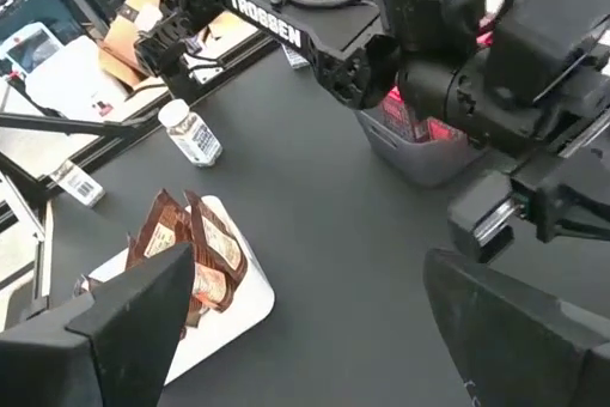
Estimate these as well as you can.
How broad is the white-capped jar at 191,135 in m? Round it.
The white-capped jar at 191,135: about 0.05 m.

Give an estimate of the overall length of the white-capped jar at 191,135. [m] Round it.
It measures roughly 0.11 m.

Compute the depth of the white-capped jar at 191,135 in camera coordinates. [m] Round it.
The camera is 0.57 m from the white-capped jar at 191,135.

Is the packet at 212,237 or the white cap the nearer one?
Going with the packet.

